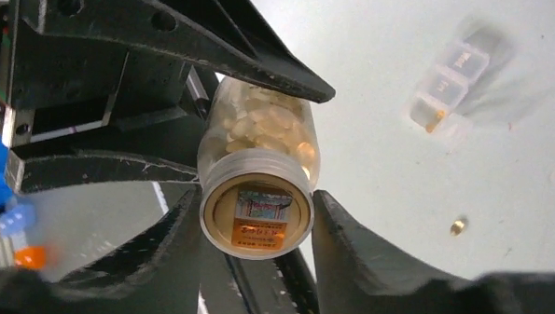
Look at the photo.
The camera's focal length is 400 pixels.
closer one (the white translucent pill box at (451, 87), the surface at (223, 224)) = The surface at (223, 224)
the surface at (95, 198) distance from viewpoint = 0.629 m
depth to the surface at (270, 256) = 0.143 m
